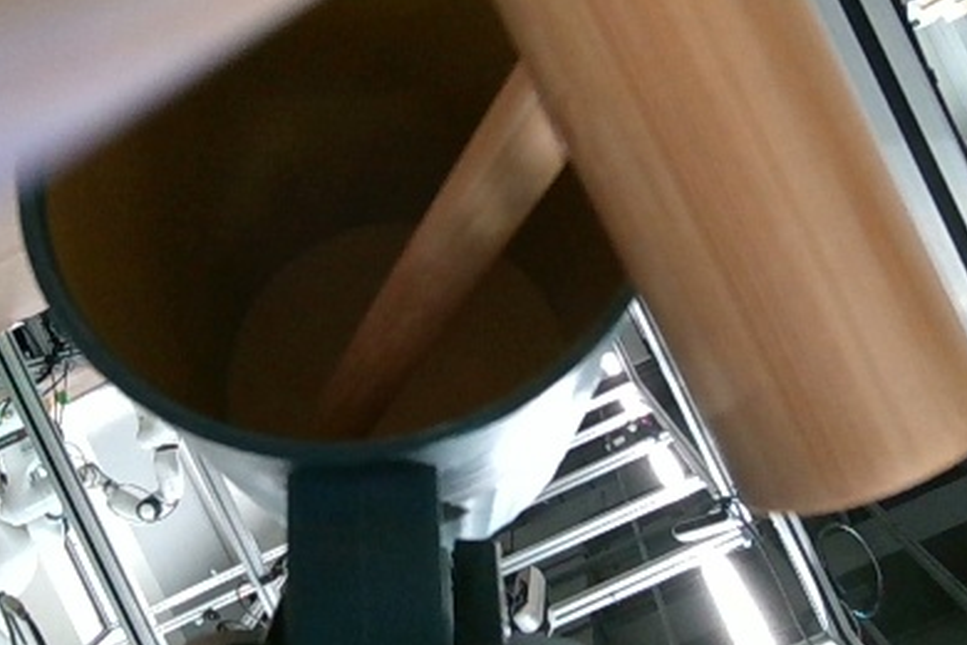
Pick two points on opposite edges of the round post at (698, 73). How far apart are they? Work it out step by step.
Actual span ≈ 2.3 cm
Endpoints: (565, 138), (815, 18)
Apparent span = √((815 − 565)² + (138 − 18)²) = 277 px
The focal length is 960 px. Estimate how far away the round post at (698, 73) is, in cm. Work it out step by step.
Depth = focal length × actual span ÷ apparent span = 960 × 2.3 ÷ 277 = 8.0 cm
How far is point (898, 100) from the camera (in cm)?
49.6
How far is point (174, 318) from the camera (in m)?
0.152
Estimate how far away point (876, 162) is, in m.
0.078
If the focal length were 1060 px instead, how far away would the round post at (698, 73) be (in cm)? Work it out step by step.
Depth = focal length × actual span ÷ apparent span = 1060 × 2.3 ÷ 277 = 8.8 cm
